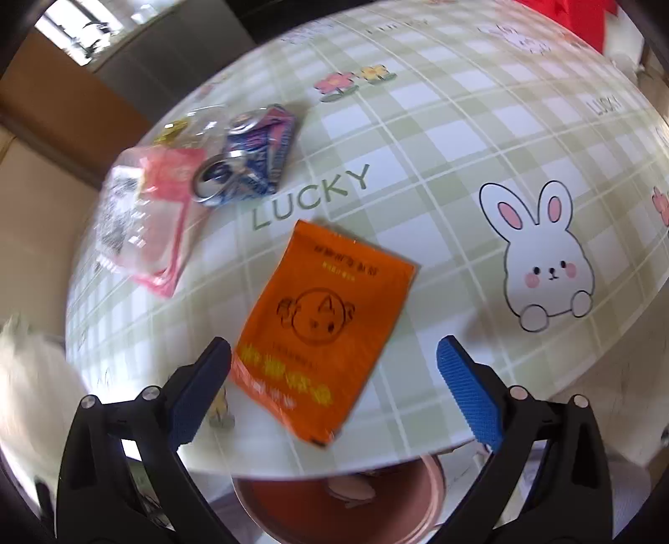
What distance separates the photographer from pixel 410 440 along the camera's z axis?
0.113 metres

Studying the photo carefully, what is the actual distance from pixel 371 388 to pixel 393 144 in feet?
0.529

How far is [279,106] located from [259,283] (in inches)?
6.43

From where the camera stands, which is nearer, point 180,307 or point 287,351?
point 287,351

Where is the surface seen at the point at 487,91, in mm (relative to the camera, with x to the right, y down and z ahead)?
(135, -156, 157)

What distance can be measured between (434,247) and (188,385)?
137 mm

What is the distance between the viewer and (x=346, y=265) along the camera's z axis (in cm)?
14.7

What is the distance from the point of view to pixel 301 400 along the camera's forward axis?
0.129m

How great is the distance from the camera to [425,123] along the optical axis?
16.6 centimetres

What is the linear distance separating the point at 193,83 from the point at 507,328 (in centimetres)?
180.4

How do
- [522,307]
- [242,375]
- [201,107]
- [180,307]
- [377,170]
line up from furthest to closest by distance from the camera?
[201,107]
[180,307]
[377,170]
[242,375]
[522,307]

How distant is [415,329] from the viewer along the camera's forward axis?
0.429 ft

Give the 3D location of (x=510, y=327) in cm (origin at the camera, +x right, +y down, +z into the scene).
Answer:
(9.5, 3.2, 11.3)

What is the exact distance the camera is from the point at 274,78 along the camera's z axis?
0.847 feet

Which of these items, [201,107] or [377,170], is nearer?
[377,170]

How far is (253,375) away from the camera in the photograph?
135mm

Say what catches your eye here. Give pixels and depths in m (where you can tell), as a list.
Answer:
- flat orange packet [322,318]: 0.140 m
- clear pink tray [142,218]
- crushed blue can [255,155]: 0.188 m

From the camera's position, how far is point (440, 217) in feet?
0.470
